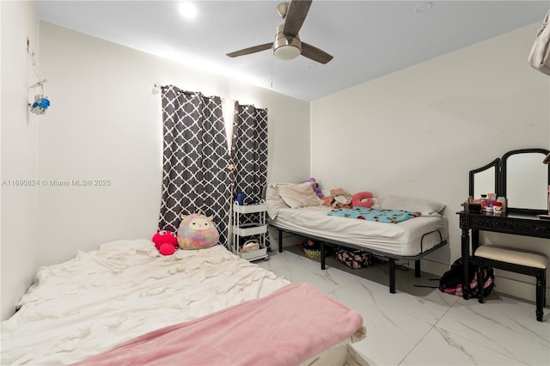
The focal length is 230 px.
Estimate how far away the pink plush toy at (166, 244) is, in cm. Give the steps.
Opposite edges: (152, 241), (177, 241)
Actual span ≈ 27.7 cm
Span in the image = 177 - 152 = 25 px
Depth = focal length * actual span / span in the image = 230 * 27.7 / 25 = 254.8 cm
